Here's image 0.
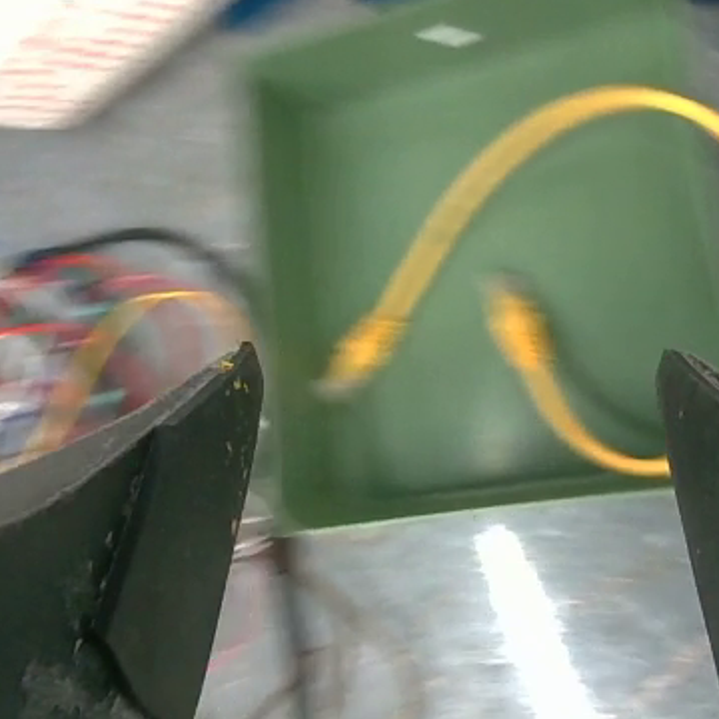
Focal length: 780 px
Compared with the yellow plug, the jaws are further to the left in the image.
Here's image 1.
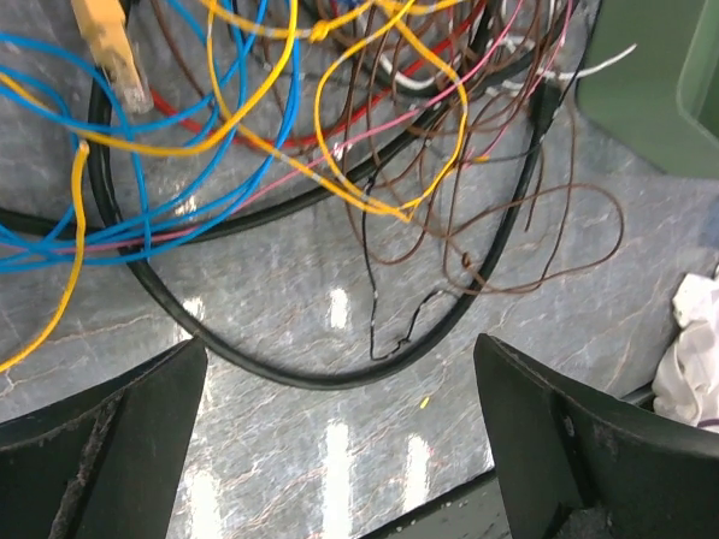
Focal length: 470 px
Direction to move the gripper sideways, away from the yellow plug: right.
